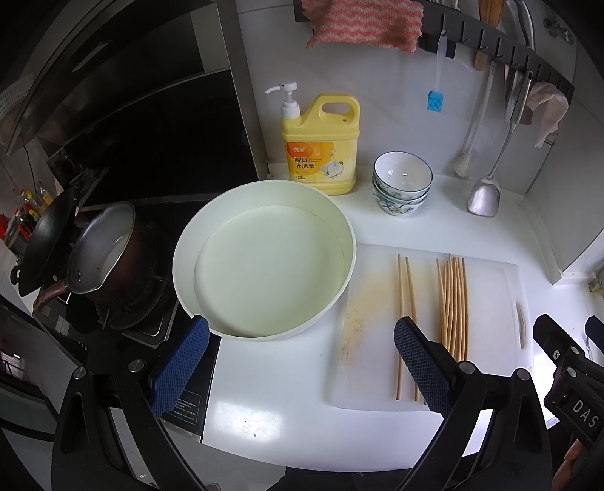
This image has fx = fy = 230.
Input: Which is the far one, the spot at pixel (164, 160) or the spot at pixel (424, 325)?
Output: the spot at pixel (164, 160)
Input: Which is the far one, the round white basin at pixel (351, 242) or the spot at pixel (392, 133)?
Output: the spot at pixel (392, 133)
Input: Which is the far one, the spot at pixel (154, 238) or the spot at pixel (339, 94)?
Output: the spot at pixel (154, 238)
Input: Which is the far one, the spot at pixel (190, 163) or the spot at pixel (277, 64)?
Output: the spot at pixel (190, 163)
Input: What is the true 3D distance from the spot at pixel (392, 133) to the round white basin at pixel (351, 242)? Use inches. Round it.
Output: about 11 in
